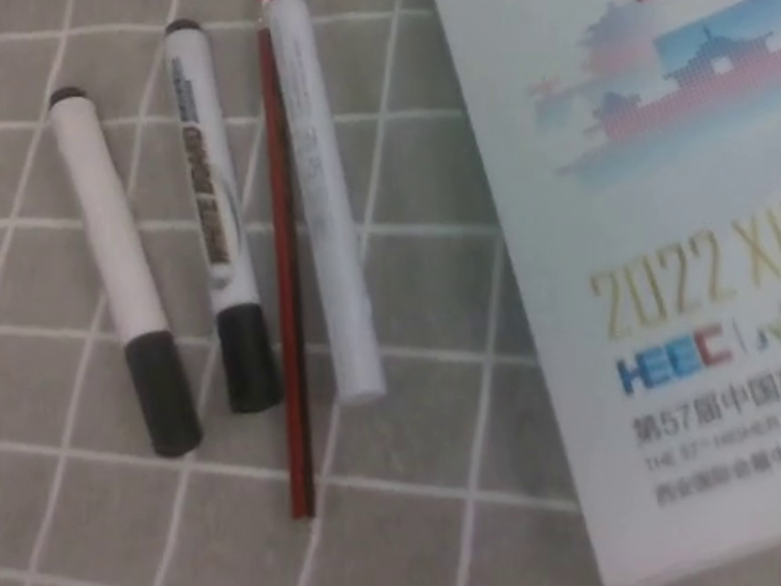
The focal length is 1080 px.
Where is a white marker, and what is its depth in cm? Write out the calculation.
Location: (248, 355)
Edges: (197, 220), (241, 212)
Apparent size = √((241 - 197)² + (220 - 212)²) = 45 px
True size ≈ 1.5 cm
Distance = focal length · true size / apparent size = 1080 · 1.5 / 45 = 36.0 cm
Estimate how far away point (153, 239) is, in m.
0.379
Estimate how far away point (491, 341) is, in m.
0.330
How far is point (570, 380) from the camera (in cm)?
30.0
